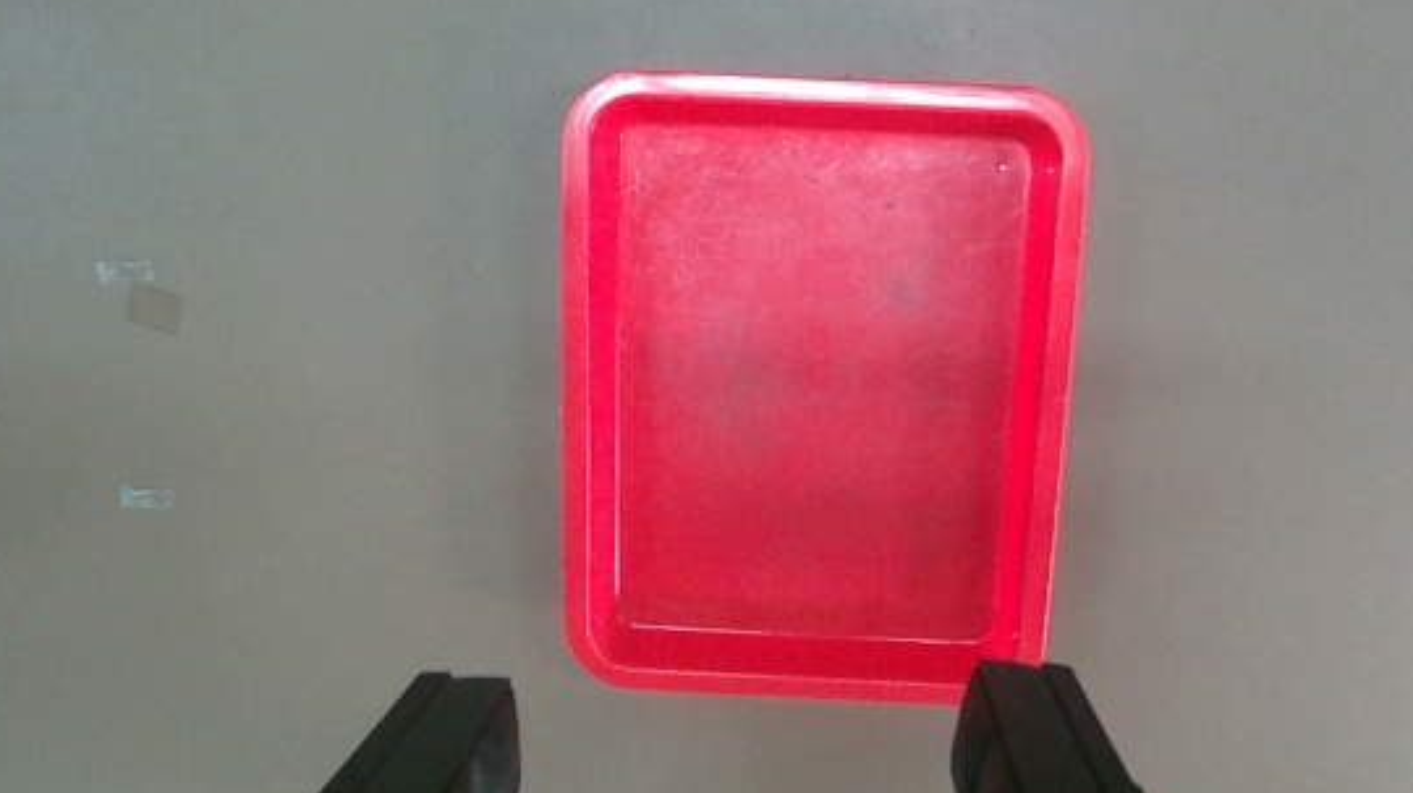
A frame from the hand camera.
<question>Any idea how wide the red tray is? No need to be exact. Tell me briefly.</question>
<answer>Width-wise, the red tray comes in at 26 cm.</answer>
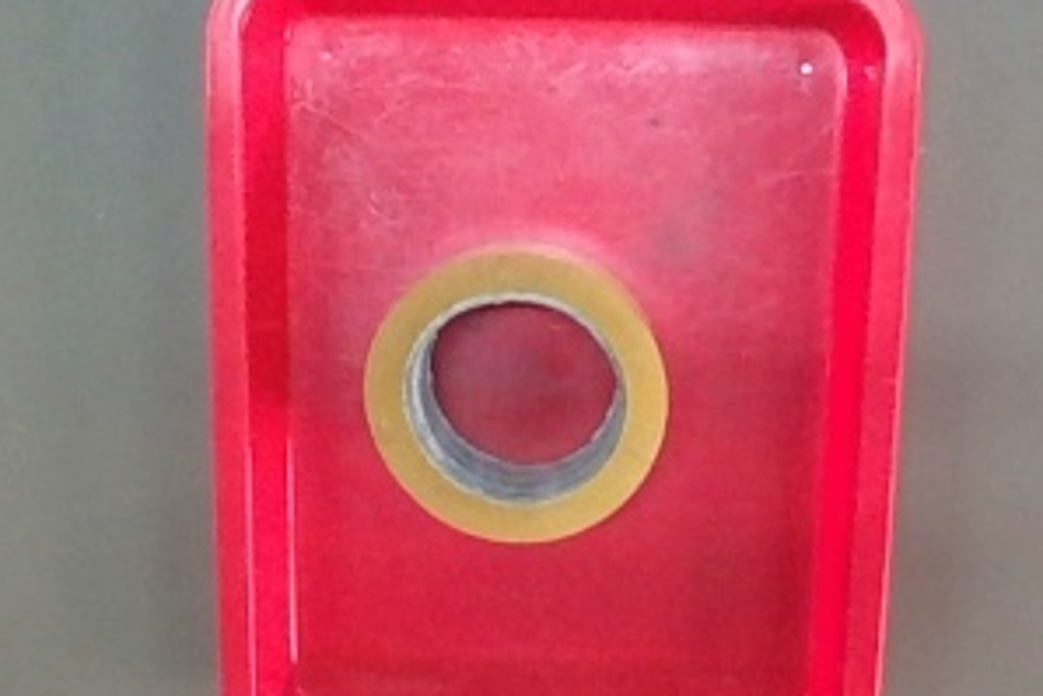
<question>Any idea how wide the tape near 491,494 is? No need to be exact. Tell me briefly.</question>
<answer>Width-wise, the tape near 491,494 comes in at 11 cm.</answer>
